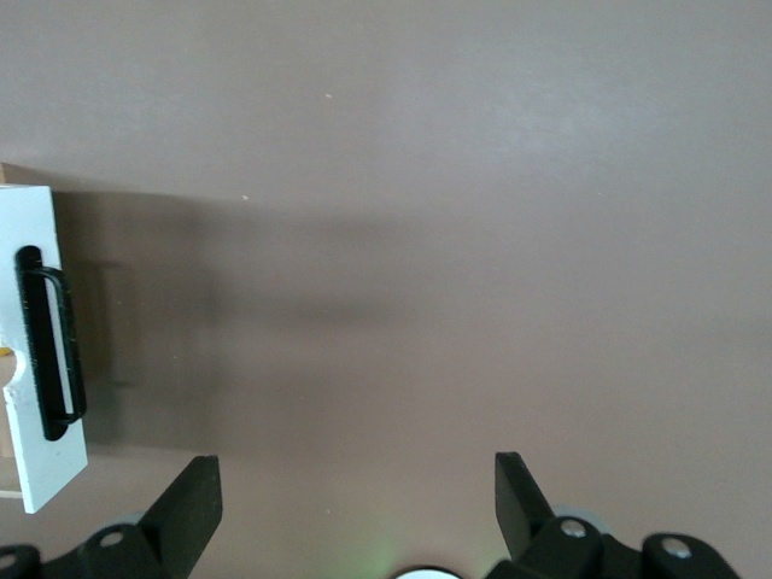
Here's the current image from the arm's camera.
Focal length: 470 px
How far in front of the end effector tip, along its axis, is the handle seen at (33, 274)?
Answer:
around 286 mm
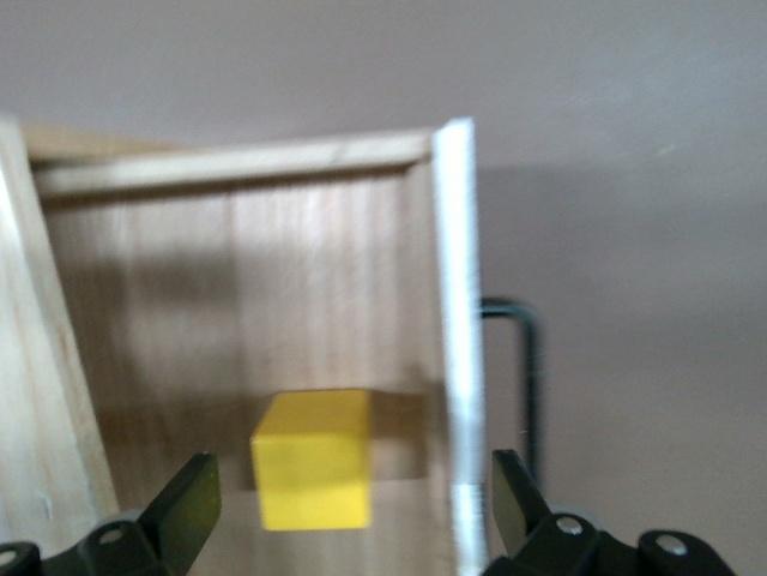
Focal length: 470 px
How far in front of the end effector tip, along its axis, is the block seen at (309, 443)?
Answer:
around 23 mm
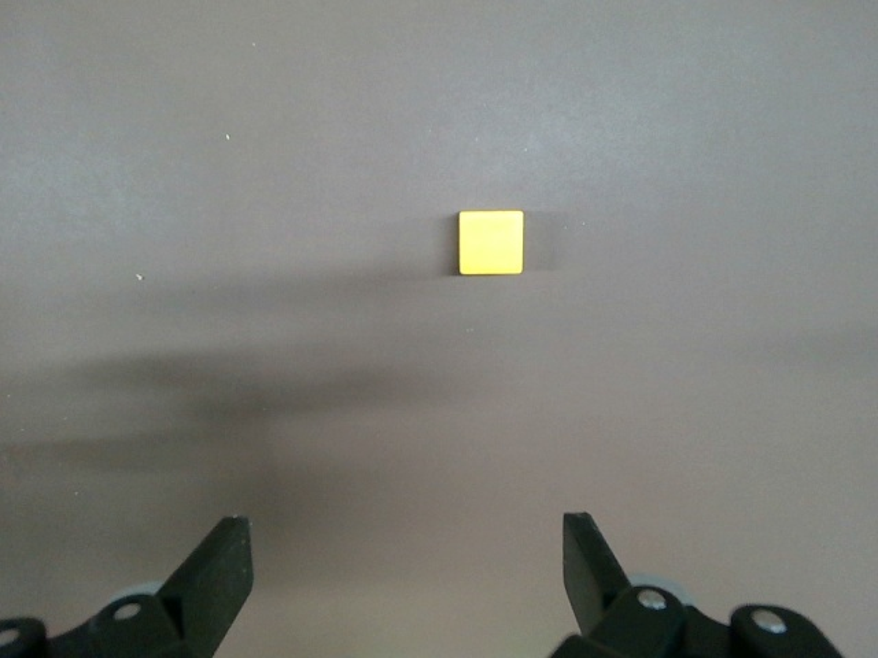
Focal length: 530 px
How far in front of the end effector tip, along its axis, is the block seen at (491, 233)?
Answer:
around 287 mm
